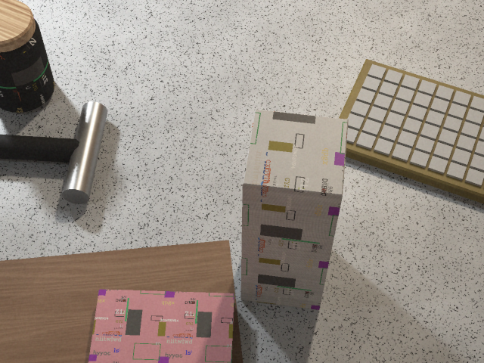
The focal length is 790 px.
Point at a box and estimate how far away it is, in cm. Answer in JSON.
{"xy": [290, 206], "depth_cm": 59.0}
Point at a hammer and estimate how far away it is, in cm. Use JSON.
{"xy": [66, 151], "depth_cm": 79.7}
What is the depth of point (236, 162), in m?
0.819
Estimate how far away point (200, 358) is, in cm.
67.9
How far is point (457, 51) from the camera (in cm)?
91.0
